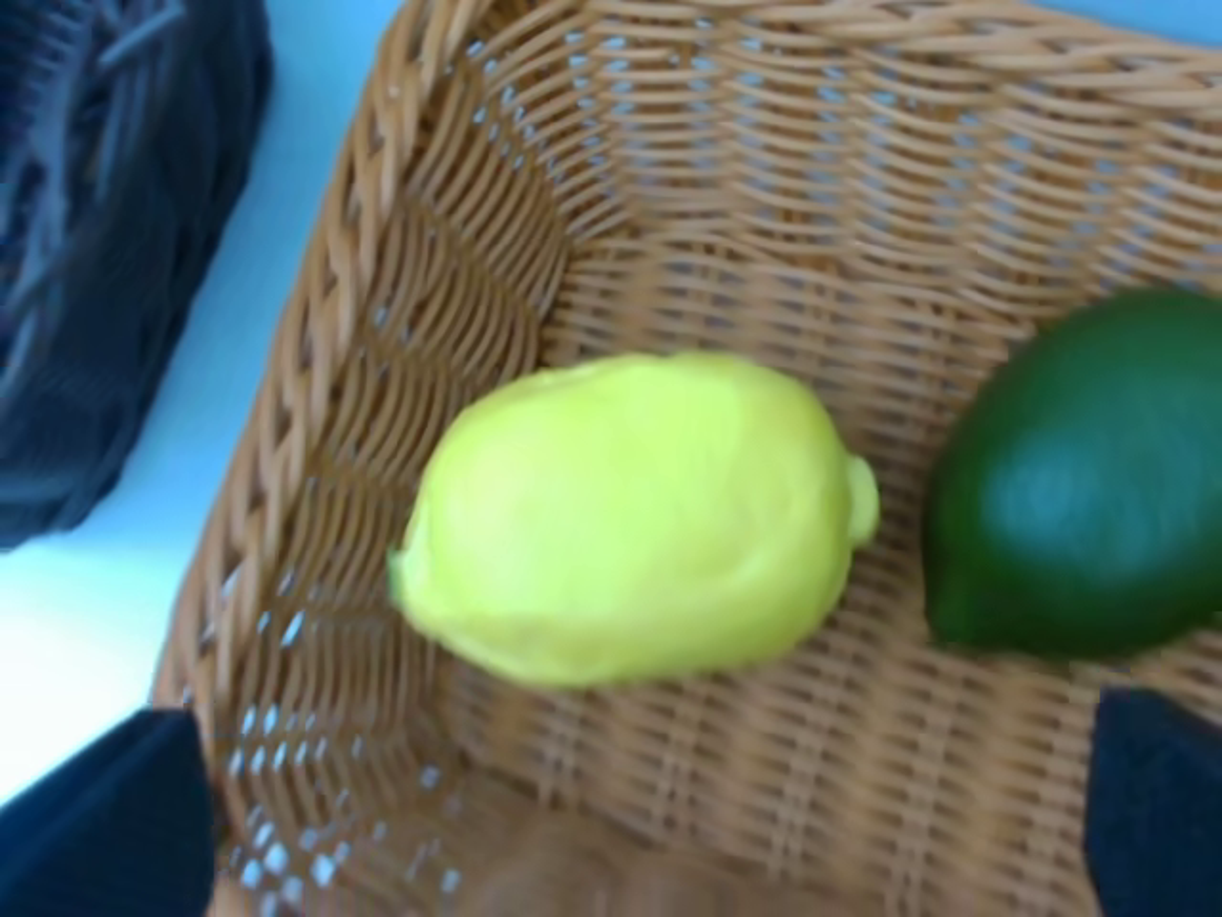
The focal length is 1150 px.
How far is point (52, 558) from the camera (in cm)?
26.7
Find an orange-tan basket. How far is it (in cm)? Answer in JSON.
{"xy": [846, 191], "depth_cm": 24.0}
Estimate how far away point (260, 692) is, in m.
0.19
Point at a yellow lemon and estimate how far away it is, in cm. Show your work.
Position in the image: (631, 516)
Opposite edges: (404, 544), (874, 489)
Span in pixels = sqrt((874 - 404)^2 + (544 - 489)^2) = 473 px
Real span: about 8.1 cm
Distance = focal length * real span / span in pixels = 1150 * 8.1 / 473 = 19.7 cm
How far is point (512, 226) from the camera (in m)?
0.23
